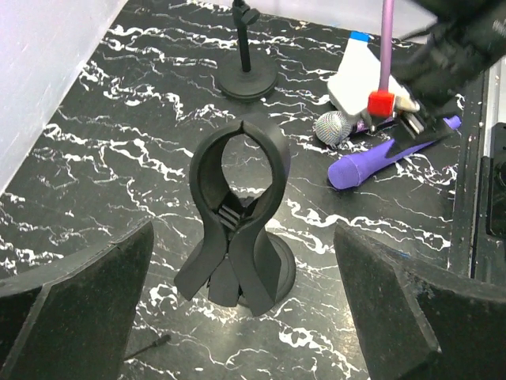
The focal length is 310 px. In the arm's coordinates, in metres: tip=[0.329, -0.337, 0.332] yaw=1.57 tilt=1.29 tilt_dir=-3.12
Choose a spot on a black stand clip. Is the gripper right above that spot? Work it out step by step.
Black stand clip: at (245, 263)
Spot straight below the gripper: (243, 230)
Gap right in the image ≈ 0.001 m
Gap up in the image ≈ -0.014 m
Image right, in the arm's axes = (cos(yaw), sin(yaw)) = (cos(1.57), sin(1.57)) = (0.001, 1.000)
Image up, in the arm's axes = (-sin(yaw), cos(yaw)) = (-1.000, 0.001)
Move = gap right * image right + gap up * image up = 0.001 * (0.001, 1.000) + (-0.014) * (-1.000, 0.001) = (0.014, 0.001) m
New position = tip + move = (0.329, -0.337) + (0.014, 0.001) = (0.343, -0.336) m
Distance to move = sqrt(0.014^2 + 0.001^2) = 0.014 m
Lined up (within 0.02 m)? 0.014 < 0.02, so yes
